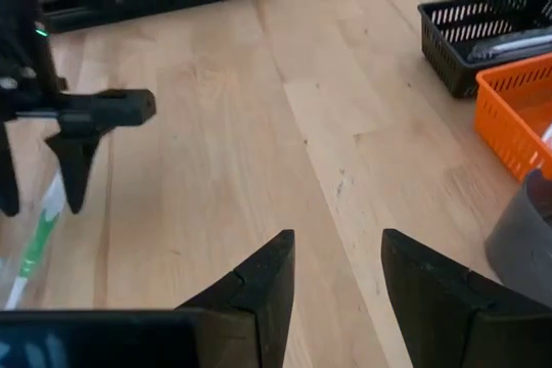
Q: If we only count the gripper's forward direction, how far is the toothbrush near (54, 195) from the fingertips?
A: 18.6 cm
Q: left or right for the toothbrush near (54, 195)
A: left
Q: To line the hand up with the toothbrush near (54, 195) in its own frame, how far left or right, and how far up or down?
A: left: 24.5 cm, down: 6.1 cm
